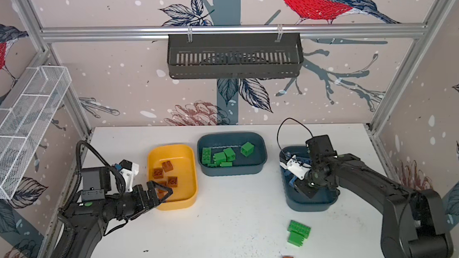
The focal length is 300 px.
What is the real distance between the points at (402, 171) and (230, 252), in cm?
71.0
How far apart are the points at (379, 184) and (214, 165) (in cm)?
59.6
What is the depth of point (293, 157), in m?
0.907
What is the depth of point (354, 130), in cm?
125.7
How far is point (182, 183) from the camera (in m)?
1.075
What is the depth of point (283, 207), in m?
1.007
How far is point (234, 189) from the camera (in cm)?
107.1
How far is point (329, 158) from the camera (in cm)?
73.0
